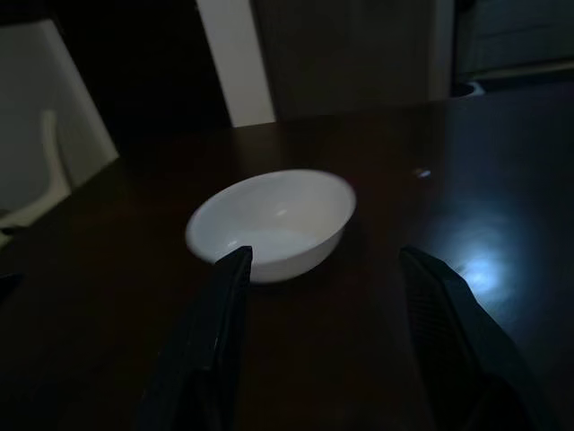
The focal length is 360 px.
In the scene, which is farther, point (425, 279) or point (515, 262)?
point (515, 262)

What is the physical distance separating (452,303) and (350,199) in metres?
0.24

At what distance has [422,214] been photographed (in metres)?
0.36

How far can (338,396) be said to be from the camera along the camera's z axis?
0.736 ft

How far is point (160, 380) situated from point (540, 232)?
0.34 metres

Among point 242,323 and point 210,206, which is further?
point 210,206

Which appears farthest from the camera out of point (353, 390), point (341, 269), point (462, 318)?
point (341, 269)

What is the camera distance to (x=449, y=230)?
331 millimetres

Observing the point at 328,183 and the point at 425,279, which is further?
the point at 328,183

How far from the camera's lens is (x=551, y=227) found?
0.31 metres

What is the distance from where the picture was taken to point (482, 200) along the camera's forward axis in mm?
359

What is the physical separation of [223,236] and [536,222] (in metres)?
0.28

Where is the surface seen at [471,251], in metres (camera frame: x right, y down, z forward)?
(0.153, 0.033, 0.301)

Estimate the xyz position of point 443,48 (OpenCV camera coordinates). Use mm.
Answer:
(392, -410, 904)

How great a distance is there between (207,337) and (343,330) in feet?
0.69

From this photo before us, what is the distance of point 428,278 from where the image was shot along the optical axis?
86 millimetres

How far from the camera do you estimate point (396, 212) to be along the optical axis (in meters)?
0.37

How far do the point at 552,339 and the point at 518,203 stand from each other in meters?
0.16

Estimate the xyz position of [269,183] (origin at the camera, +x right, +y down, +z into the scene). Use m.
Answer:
(-0.019, -0.030, 0.383)

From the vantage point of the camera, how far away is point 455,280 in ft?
0.27

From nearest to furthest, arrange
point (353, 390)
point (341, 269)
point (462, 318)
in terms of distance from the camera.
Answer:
point (462, 318), point (353, 390), point (341, 269)

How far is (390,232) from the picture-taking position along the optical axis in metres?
0.35

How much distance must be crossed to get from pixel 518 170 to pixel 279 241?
0.27 meters
